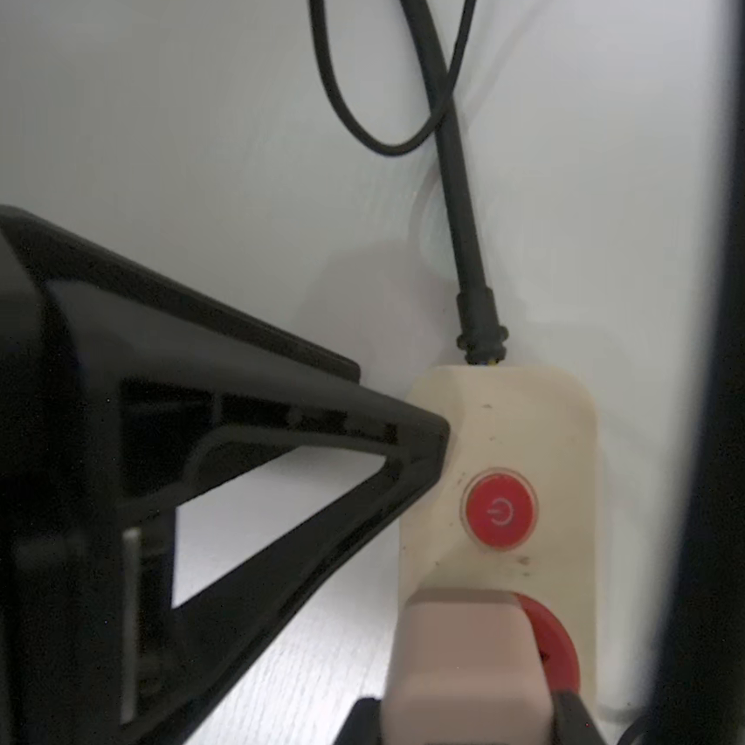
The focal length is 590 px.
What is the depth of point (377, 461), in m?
0.151
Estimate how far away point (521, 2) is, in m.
0.159
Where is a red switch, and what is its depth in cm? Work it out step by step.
Location: (499, 507)
Edges: (472, 481), (527, 536)
Span in the image = √((527 − 472)² + (536 − 481)²) = 78 px
Actual span ≈ 1.7 cm
Distance from the camera = focal length × actual span / span in the image = 590 × 1.7 / 78 = 12.9 cm
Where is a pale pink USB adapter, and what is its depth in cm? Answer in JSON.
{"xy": [464, 707], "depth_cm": 7.9}
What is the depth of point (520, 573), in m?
0.135
